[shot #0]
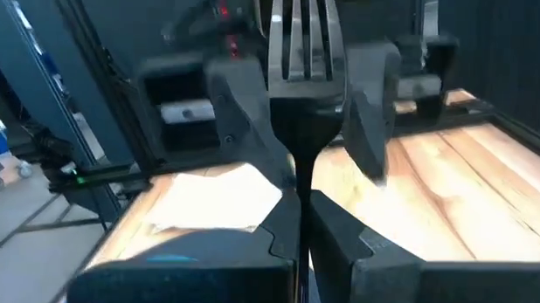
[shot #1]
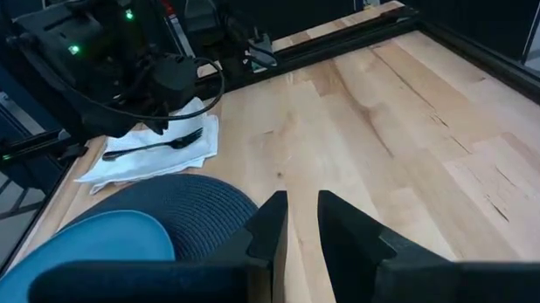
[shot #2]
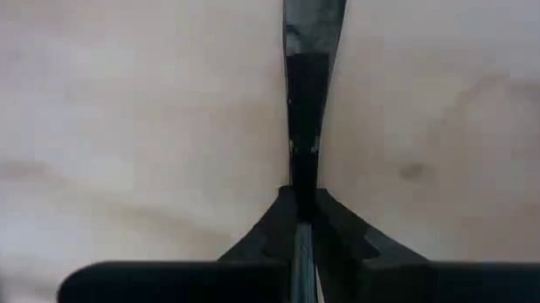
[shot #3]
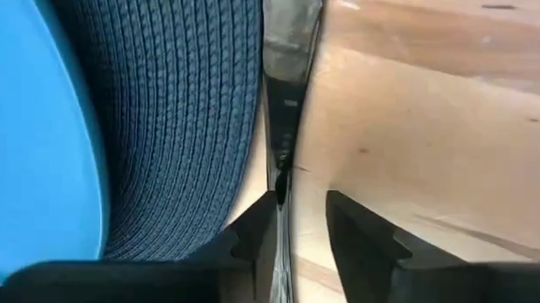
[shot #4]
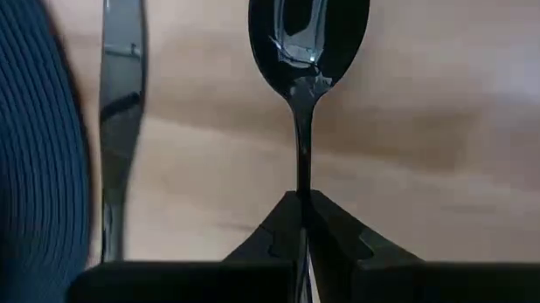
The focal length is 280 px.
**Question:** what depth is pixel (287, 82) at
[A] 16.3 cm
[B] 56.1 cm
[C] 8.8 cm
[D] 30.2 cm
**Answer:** [C]

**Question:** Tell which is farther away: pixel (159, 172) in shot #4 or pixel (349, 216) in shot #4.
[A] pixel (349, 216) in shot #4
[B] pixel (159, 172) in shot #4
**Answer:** [B]

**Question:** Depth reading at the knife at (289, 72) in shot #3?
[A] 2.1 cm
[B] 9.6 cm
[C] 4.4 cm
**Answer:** [B]

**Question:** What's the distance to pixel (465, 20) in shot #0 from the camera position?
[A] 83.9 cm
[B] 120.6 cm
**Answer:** [B]

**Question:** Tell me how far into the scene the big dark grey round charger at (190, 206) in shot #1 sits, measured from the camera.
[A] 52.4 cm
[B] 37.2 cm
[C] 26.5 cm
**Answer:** [B]

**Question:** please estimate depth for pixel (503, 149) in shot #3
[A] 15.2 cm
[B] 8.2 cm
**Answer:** [B]

